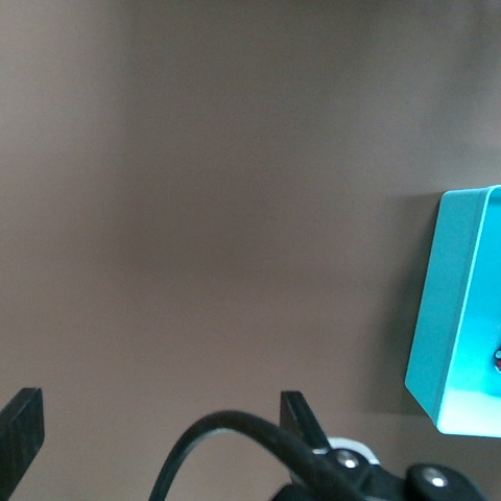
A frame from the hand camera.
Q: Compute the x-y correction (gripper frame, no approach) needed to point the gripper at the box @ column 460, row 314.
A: 31.3 cm to the right and 4.2 cm down.
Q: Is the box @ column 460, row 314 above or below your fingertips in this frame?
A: Above.
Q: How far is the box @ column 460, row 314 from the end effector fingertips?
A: 42.0 cm.
